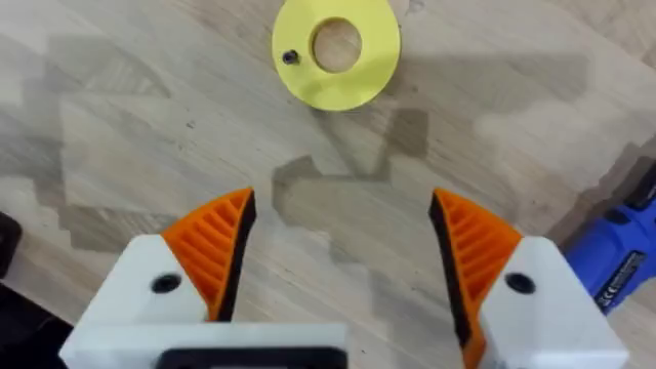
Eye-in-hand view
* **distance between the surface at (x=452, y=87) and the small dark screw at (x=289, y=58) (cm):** 11.8
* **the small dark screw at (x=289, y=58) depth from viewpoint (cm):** 25.6
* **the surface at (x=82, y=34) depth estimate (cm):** 29.0
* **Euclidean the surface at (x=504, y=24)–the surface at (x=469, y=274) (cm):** 21.6
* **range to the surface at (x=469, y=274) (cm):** 11.0
